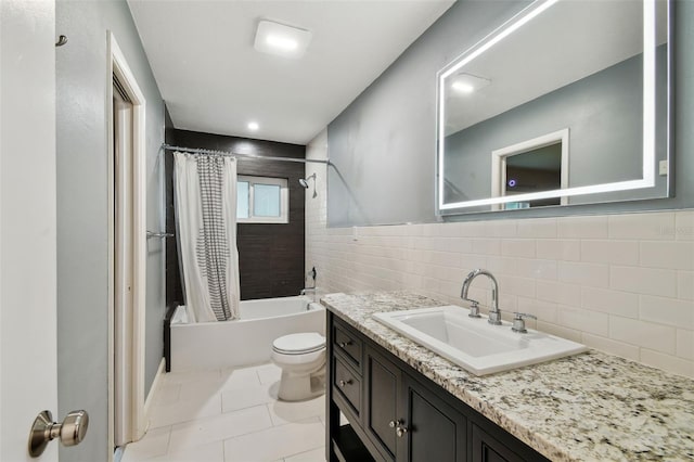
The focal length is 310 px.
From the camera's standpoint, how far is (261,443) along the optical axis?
6.07 ft

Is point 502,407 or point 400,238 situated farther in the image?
point 400,238

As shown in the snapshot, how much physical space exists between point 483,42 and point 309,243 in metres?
3.13

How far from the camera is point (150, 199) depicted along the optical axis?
7.61 ft

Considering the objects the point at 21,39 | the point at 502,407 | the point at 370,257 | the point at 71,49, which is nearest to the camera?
the point at 21,39

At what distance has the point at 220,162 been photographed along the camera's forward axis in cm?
317

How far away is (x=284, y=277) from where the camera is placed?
4.31 metres

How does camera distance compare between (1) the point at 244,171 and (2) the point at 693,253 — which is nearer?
(2) the point at 693,253

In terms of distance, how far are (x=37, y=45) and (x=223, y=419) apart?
223 centimetres

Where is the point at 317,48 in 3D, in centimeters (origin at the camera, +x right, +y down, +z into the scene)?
(-20, -123, 211)

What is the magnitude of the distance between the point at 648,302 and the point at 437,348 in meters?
0.62

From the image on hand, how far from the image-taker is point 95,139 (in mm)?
1228

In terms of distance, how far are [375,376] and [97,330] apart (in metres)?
1.10

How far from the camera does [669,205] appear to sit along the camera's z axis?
0.89 meters

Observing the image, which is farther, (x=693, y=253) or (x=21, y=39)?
(x=693, y=253)

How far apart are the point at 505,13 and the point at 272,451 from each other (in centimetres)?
254

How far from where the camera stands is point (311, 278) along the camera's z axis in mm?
3979

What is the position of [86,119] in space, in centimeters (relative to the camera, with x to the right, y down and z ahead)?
(-95, -40, 114)

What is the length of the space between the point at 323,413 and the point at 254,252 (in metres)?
2.47

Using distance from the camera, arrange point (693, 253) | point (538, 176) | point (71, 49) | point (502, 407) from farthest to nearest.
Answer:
point (538, 176) → point (71, 49) → point (693, 253) → point (502, 407)

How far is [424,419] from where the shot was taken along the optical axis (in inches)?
37.3

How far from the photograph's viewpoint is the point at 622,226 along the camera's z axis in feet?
3.15

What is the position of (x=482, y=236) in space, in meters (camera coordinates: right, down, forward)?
(0.63, 0.03, 1.47)
